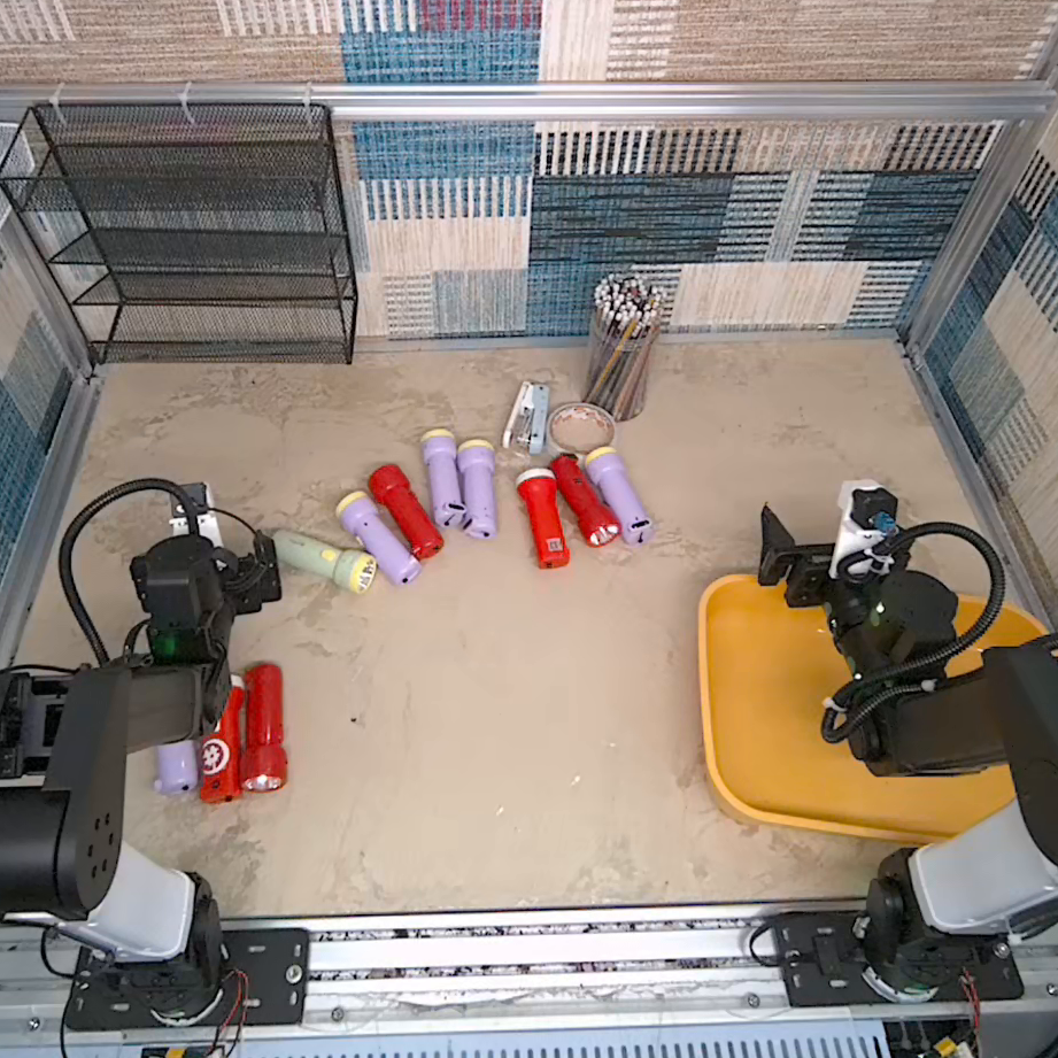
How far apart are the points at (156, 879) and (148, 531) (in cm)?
49.3
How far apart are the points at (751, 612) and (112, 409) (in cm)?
85.5
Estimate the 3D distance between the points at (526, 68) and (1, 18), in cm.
54.7
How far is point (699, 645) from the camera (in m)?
0.864
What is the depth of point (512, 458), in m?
1.098
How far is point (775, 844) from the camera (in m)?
0.816
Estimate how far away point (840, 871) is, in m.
0.804
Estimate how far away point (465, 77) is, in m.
0.961
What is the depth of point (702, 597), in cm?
89.7
